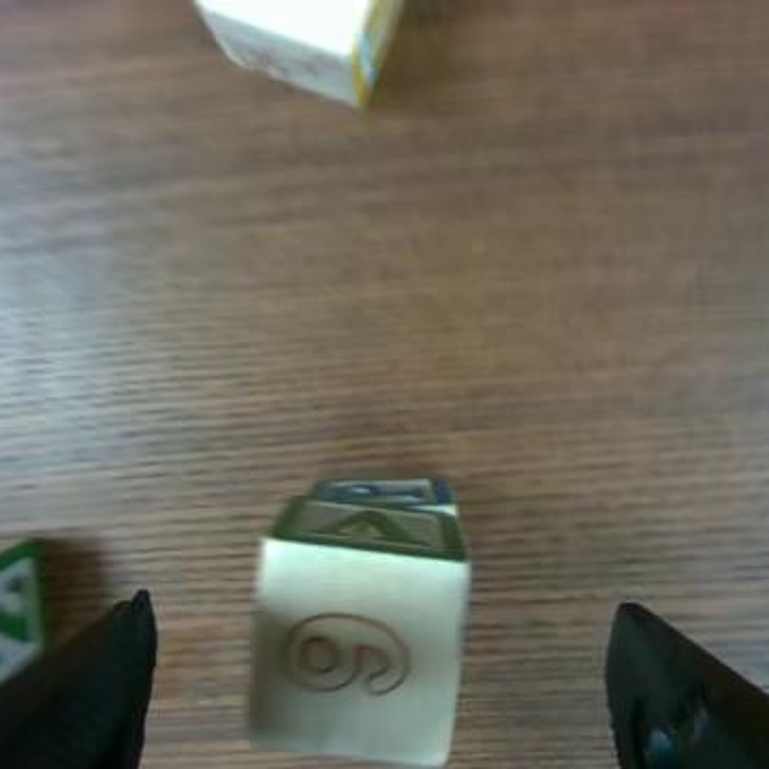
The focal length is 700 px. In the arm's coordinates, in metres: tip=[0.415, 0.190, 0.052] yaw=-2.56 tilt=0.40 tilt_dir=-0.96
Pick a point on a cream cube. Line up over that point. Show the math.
Cream cube: pixel (366, 573)
Where the gripper would land: (378, 637)
Offset right in the picture: about -0.003 m
Offset up in the picture: about 0.009 m
Picture right, in the arm's axes = (cos(yaw), sin(yaw)) = (cos(-2.56), sin(-2.56)) = (-0.836, -0.549)
Picture up, in the arm's axes = (-sin(yaw), cos(yaw)) = (0.549, -0.836)
Move = offset right * picture right + offset up * picture up = -0.003 * (-0.836, -0.549) + 0.009 * (0.549, -0.836) = (0.007, -0.006) m
Target = tip + move = (0.415, 0.190) + (0.007, -0.006) = (0.422, 0.184) m
Distance to move = sqrt(0.007^2 + (-0.006)^2) = 0.009 m
Lined up already (within 0.02 m)? 0.009 < 0.02, so yes
